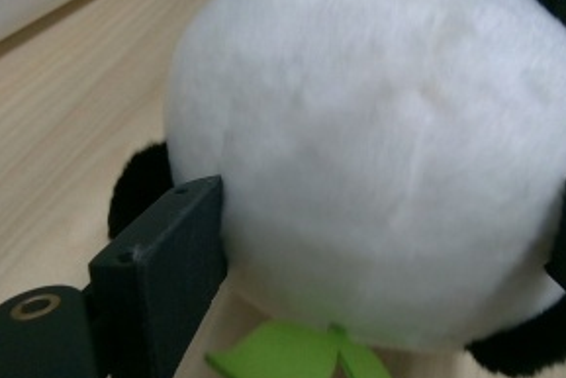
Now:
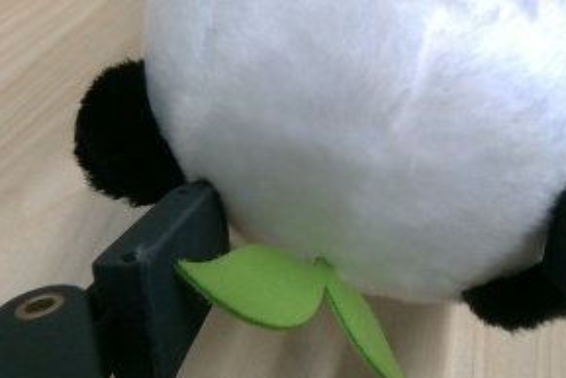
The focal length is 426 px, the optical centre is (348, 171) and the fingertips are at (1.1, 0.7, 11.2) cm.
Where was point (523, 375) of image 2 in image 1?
out of view
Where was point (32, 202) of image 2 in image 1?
[79, 231]
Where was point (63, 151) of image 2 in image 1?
[104, 185]
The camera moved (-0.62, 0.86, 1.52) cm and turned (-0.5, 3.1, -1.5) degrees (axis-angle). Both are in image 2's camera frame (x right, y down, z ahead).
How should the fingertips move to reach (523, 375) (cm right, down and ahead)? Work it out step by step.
In image 1: out of view, so can't triangulate
Depth by eye ~ 15.4 cm
Right of the camera = (x - centre x) * depth / focal length = (523 - 348) * 15.4 / 426 = 6.3 cm
Down from the camera = (y - centre y) * depth / focal length = (375 - 171) * 15.4 / 426 = 7.4 cm
Offset = (right, down, depth) - fingertips = (6.3, 7.4, 15.4) - (1.1, 0.7, 11.2) = (5.2, 6.7, 4.2) cm
Between the fingers? no
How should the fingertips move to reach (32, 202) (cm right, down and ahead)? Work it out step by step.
In image 1: (79, 231)
Lens distortion: small
Corrected for the turn = (79, 231) rotated by (0.5, -3.1, 1.5) degrees = (44, 222)
Disparity in y = 222 - 202 = 20 px
Pixels from centre = 222 - 171 = 51 px
Depth = (focal length * move down - pixels from centre * move ahead) / disparity = (426 * 0.86 - 51 * 1.52) / 20 = (366.36 - 77.52) / 20 = 288.84 / 20 = 14.4 cm
Right of the camera = (x - centre x) * depth / focal length = (32 - 348) * 14.4 / 426 = -10.7 cm
Down from the camera = (y - centre y) * depth / focal length = (202 - 171) * 14.4 / 426 = 1.0 cm
Offset = (right, down, depth) - fingertips = (-10.7, 1.0, 14.4) - (1.1, 0.7, 11.2) = (-11.8, 0.3, 3.2) cm
Between the fingers? no
